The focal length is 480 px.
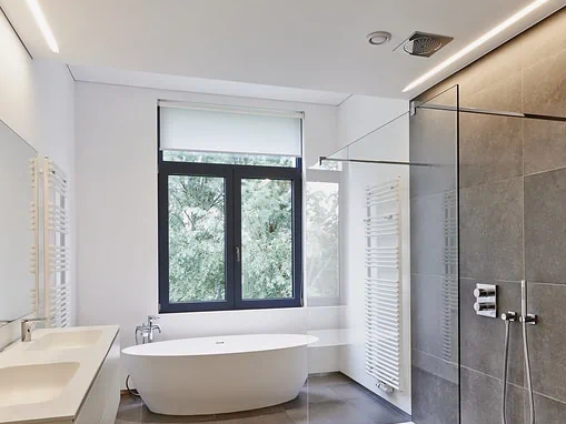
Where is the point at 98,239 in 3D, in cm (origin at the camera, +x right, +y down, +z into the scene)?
(-174, 27, 466)

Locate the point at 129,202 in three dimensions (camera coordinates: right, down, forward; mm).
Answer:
(-1473, -74, 4771)

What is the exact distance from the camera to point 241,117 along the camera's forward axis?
514 centimetres

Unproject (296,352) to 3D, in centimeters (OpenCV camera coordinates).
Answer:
(12, 122, 407)

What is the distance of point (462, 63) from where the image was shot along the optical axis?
3071mm

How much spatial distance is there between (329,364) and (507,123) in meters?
1.91

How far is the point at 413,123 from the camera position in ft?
7.83

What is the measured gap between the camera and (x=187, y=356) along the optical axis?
12.6 feet

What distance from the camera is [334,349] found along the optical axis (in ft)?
10.6

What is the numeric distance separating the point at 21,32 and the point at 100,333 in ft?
5.94

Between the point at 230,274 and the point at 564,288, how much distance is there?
335 centimetres

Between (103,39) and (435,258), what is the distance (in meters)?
2.11

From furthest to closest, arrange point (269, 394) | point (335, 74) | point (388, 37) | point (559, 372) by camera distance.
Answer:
1. point (269, 394)
2. point (335, 74)
3. point (388, 37)
4. point (559, 372)

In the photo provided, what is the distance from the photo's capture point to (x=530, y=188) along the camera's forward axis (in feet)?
8.32

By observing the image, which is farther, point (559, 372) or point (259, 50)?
point (259, 50)

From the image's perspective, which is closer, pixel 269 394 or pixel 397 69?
pixel 397 69

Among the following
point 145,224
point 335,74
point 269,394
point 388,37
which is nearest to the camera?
point 388,37

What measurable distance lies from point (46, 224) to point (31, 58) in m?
1.05

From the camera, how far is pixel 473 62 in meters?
3.04

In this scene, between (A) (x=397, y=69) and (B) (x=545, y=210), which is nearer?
(B) (x=545, y=210)

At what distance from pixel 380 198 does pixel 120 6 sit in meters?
1.70

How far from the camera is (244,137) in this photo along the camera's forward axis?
16.8ft

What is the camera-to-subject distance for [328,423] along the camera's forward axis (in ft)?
10.7
